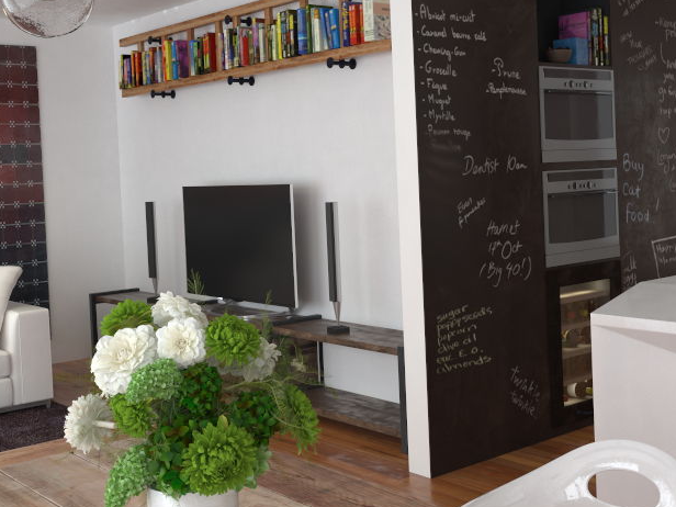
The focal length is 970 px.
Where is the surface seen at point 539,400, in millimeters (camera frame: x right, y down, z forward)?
(962, 699, 4643)

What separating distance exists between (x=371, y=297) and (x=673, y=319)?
2.66m

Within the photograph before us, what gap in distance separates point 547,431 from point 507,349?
51 centimetres

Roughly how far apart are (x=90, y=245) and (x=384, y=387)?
3149 mm

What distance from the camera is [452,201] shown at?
167 inches

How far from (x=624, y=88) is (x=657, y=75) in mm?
313

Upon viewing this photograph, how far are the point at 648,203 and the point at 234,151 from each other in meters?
2.62

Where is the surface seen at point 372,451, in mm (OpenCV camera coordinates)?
(167, 937, 4674)

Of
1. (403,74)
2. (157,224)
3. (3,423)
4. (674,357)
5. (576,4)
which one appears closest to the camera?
(674,357)

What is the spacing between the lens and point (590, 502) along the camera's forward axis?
7.15 ft

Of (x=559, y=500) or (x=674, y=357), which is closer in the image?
(x=559, y=500)

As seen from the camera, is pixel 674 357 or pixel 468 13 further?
pixel 468 13

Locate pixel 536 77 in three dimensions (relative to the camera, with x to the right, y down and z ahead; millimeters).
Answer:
(942, -838, 4547)

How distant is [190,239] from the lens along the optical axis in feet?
21.1

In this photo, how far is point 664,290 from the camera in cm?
320

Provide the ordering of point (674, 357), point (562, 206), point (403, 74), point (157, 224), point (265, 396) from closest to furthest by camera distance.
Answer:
point (265, 396) → point (674, 357) → point (403, 74) → point (562, 206) → point (157, 224)

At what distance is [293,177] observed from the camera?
578cm

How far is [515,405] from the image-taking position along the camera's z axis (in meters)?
4.54

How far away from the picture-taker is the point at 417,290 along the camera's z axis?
419cm

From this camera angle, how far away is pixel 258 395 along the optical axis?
1.41 m

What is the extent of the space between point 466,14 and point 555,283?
4.48ft

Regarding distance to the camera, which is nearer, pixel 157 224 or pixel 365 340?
pixel 365 340

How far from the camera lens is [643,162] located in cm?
510
